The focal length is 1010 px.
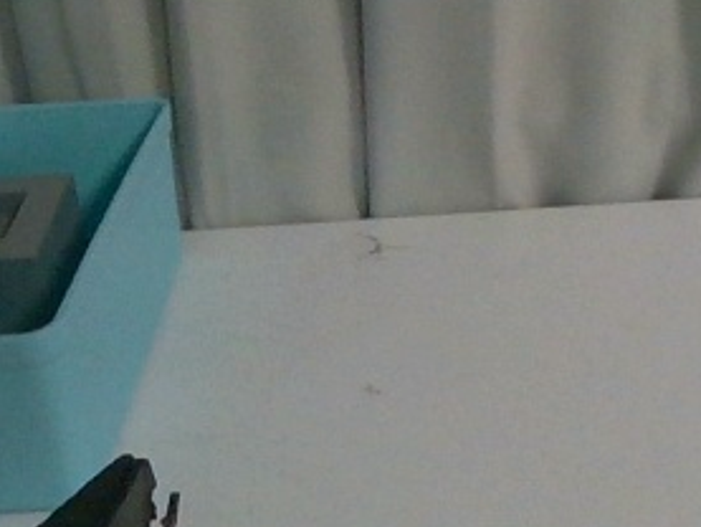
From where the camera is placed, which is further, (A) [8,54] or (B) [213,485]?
(A) [8,54]

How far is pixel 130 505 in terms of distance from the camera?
0.314 feet

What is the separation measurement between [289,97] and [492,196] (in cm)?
14.7

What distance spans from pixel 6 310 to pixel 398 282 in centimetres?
22.0

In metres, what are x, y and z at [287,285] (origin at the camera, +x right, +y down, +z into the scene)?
(-0.037, 0.013, 0.614)

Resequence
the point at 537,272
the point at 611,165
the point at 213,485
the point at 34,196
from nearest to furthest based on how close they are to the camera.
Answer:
the point at 213,485 < the point at 34,196 < the point at 537,272 < the point at 611,165

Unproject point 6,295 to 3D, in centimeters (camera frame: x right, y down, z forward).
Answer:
(-16.8, 1.5, 51.0)

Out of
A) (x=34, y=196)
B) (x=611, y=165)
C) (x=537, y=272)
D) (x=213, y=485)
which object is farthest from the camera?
(x=611, y=165)

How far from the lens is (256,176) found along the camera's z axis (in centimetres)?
65.4

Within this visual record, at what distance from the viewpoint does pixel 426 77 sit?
0.61m

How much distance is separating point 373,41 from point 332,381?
0.20 m

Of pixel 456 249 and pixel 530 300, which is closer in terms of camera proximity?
pixel 530 300

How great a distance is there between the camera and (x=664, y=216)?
650 mm

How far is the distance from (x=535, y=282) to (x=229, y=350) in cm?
18.3

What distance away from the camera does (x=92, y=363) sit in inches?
18.15

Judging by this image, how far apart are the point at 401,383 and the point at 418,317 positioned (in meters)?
0.06

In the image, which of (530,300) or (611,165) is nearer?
(530,300)

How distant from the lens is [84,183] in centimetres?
62.7

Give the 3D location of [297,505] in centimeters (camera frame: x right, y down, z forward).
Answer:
(-2.3, 11.0, 46.4)

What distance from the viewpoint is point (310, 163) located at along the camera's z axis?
2.142 feet

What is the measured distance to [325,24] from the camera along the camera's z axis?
1.969 ft

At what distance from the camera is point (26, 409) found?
0.43 metres

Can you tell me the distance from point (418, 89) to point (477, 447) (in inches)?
9.21
